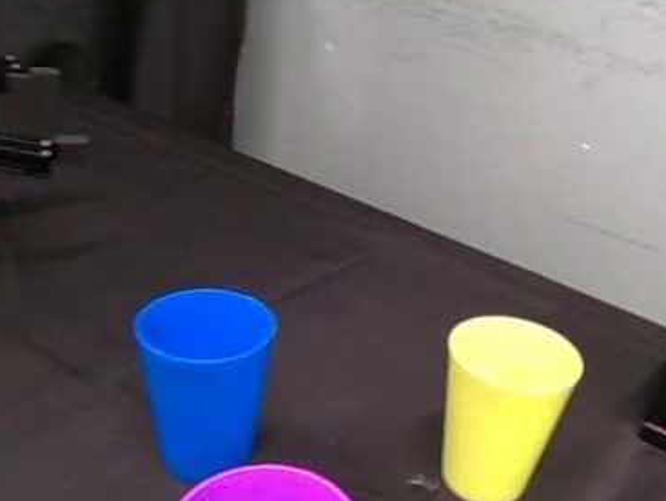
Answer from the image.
I need the actual distance from the blue cup at (205, 380) to the yellow-green cup at (510, 405), not the on-screen one. A rough figure will do. Don't use digits.
fourteen centimetres
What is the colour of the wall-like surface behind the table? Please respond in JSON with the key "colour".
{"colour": "grey"}
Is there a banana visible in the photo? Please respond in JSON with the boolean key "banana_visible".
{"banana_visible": false}
Work out which of point (84, 287) and the blue cup at (205, 380) is closer to the camera.
the blue cup at (205, 380)
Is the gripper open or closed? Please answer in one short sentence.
The gripper appears to be open, with its dark parts at opposite sides of the view.
When you look at this photo, can you tell me which of the two, the yellow-green cup at (510, 405) or point (8, 240), is positioned farther away from the camera that took it?
point (8, 240)
depth from camera for point (227, 427)
A rough figure will do. Don't use digits.
thirty-four centimetres
